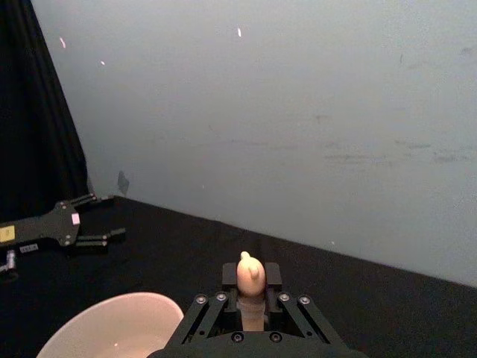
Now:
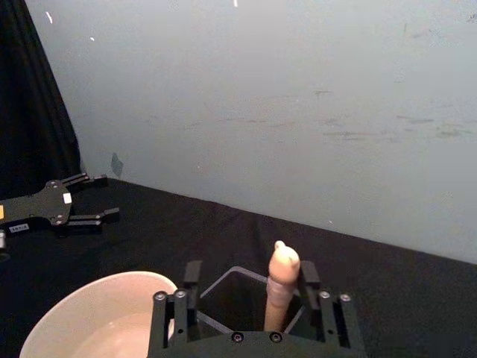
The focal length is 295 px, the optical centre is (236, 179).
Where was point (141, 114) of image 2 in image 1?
[147, 134]
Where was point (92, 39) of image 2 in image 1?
[103, 62]
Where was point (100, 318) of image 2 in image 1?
[105, 339]
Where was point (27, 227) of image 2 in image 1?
[36, 248]
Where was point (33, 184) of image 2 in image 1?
[40, 201]
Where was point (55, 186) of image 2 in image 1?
[64, 206]
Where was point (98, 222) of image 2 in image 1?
[105, 243]
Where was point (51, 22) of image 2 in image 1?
[64, 46]
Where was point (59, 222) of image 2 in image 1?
[67, 243]
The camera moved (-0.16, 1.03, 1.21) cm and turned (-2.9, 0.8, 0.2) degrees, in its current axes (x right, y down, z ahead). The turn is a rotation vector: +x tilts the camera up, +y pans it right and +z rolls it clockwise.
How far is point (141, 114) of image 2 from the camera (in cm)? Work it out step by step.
In image 1: (147, 134)
Lens distortion: small
With the camera's turn undone = (147, 134) rotated by (2.9, -0.8, -0.2) degrees = (141, 119)
Shift in y = 119 − 114 = 5 px, too small to triangulate
Estimated depth ≈ 69.1 cm
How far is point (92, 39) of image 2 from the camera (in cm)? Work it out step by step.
In image 1: (103, 62)
Lens distortion: small
With the camera's turn undone = (103, 62) rotated by (2.9, -0.8, -0.2) degrees = (95, 44)
Shift in y = 44 − 39 = 5 px, too small to triangulate
Estimated depth ≈ 70.2 cm
